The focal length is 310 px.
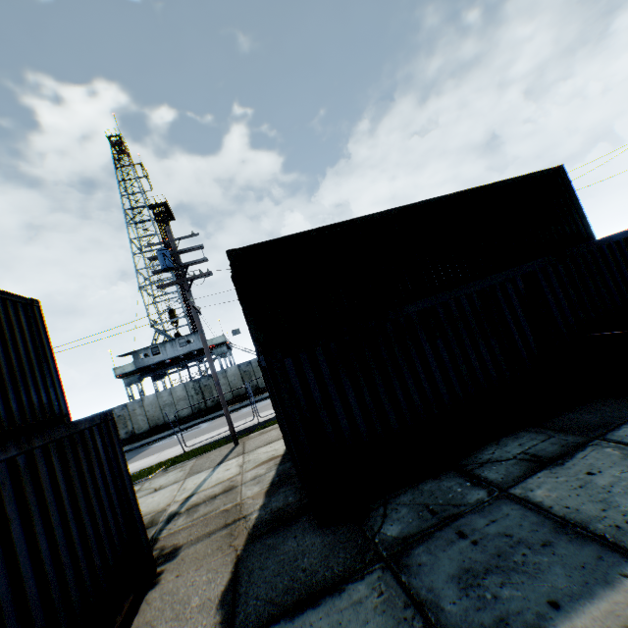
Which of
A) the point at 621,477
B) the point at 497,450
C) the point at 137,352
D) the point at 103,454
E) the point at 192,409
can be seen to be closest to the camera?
the point at 621,477

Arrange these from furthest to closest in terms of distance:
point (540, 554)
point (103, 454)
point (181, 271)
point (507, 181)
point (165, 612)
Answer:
point (181, 271), point (507, 181), point (103, 454), point (165, 612), point (540, 554)

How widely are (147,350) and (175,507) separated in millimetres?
26406

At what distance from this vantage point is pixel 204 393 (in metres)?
28.5

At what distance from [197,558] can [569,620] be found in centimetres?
543

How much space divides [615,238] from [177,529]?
12.4m

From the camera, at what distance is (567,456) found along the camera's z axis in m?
4.80

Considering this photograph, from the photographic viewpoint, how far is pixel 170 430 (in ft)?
87.9

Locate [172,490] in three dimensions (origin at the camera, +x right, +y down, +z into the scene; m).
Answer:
(-4.54, 5.64, 10.05)

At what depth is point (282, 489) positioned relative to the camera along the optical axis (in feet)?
23.7

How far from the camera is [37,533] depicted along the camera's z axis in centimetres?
347

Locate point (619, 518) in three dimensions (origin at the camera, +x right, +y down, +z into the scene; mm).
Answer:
(3348, 2241, 3439)

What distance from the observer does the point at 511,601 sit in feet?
9.75

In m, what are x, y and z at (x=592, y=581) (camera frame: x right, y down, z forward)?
(2.57, 2.47, 2.90)

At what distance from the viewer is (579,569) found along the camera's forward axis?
9.98 ft

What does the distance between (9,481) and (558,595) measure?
5.55 metres

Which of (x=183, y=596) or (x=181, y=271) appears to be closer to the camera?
(x=183, y=596)

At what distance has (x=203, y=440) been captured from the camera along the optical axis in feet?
51.8

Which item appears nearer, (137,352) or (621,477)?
(621,477)

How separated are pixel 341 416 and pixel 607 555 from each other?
353 cm

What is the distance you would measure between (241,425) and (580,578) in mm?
16019

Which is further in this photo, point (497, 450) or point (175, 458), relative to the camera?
point (175, 458)

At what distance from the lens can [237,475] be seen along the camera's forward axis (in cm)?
924
